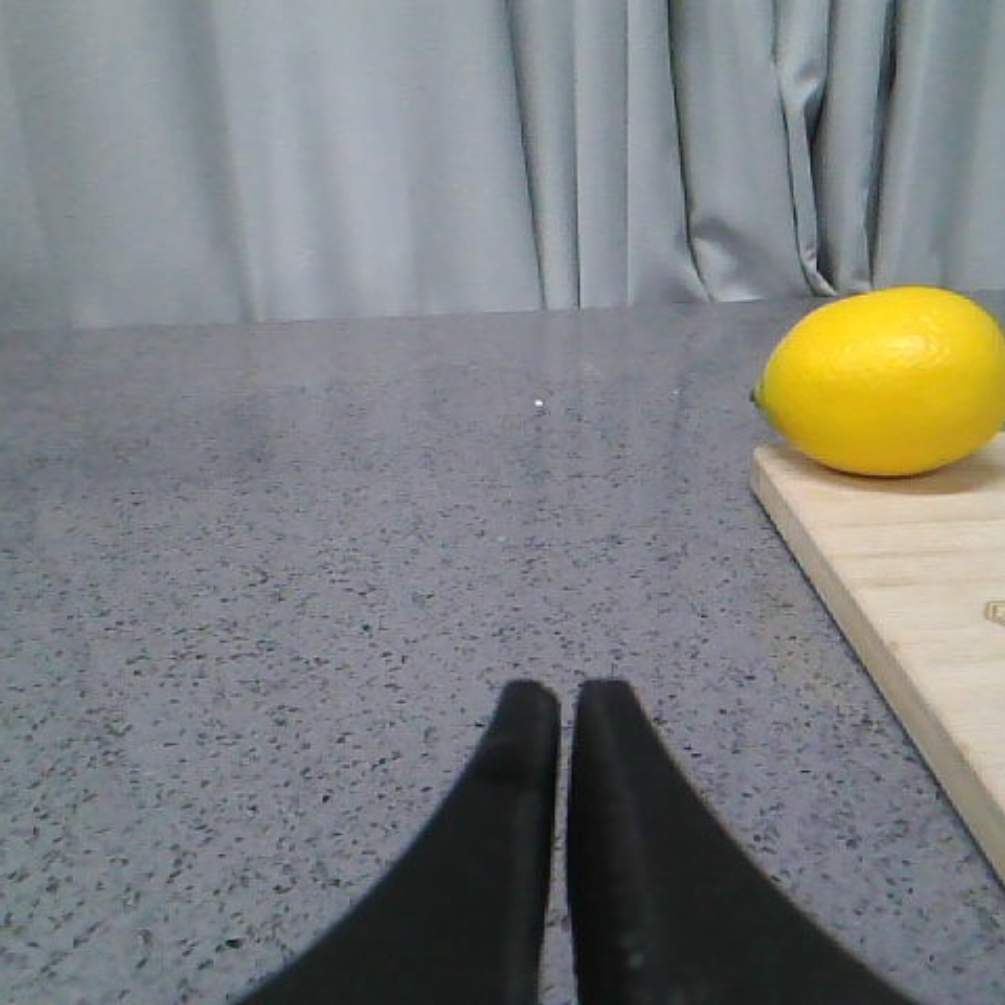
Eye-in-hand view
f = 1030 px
[request] Quick one: is the lemon at (899,377) under 20 cm wide?
[reply] Yes
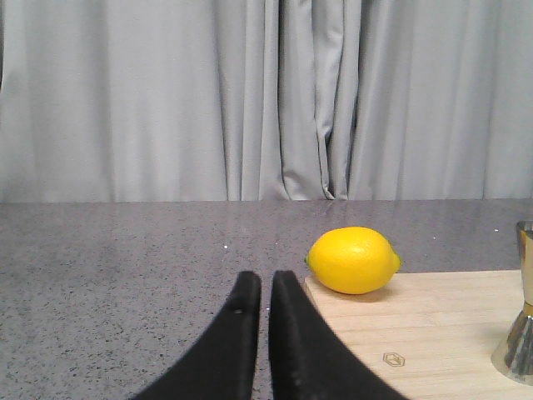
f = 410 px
[request] Quick one: is the yellow lemon at (354,260) under 10 cm wide?
[reply] Yes
